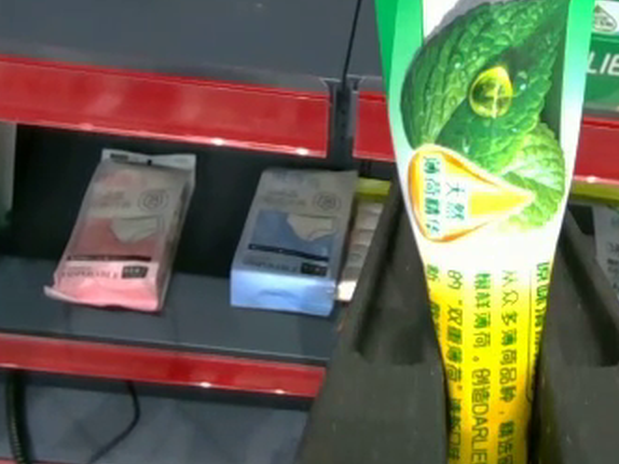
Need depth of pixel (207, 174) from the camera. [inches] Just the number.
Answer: 33.5
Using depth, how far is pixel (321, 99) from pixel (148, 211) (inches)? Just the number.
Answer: 18.4
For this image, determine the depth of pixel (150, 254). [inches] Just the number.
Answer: 29.2
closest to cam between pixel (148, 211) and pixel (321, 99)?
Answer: pixel (321, 99)
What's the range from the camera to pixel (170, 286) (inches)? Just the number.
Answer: 30.1
